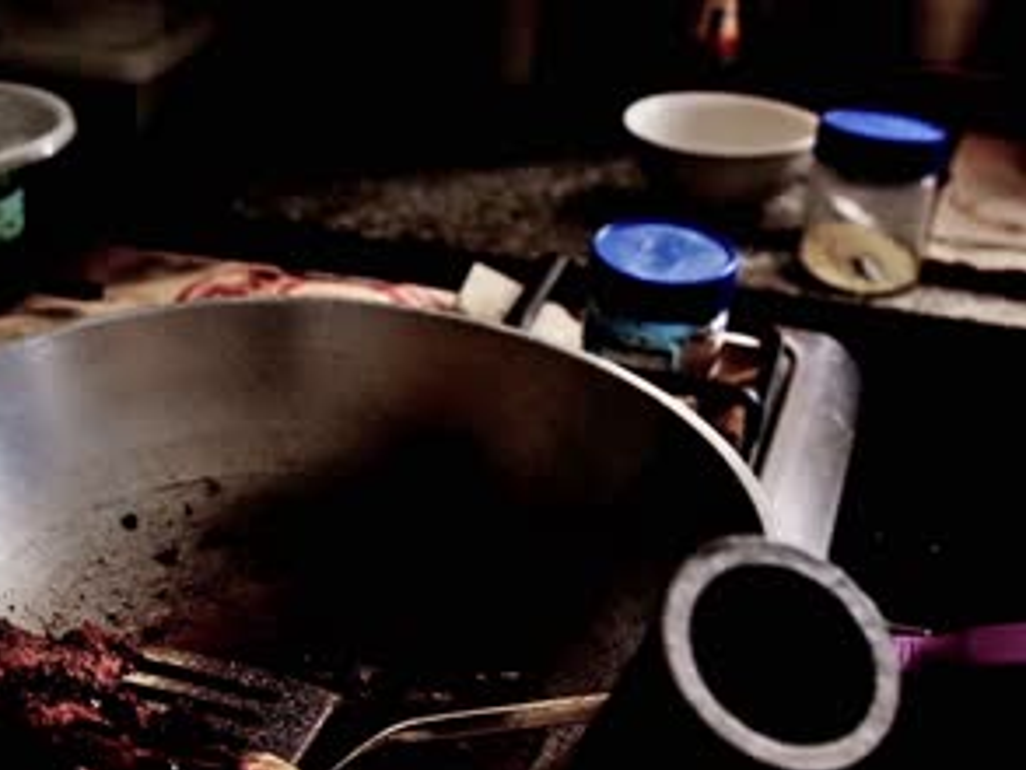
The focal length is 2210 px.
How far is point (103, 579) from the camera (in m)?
0.938
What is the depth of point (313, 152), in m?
1.469
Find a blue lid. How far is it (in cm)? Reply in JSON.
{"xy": [663, 271], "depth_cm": 102.8}
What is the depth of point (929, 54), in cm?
143.9
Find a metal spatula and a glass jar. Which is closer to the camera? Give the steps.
Metal spatula: at (313, 705), depth ≈ 84.8 cm
Glass jar: at (870, 201), depth ≈ 123.4 cm
Compare the depths: 84.8 < 123.4
Closer to the camera: metal spatula
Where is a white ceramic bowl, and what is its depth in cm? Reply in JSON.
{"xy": [723, 145], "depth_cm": 137.4}
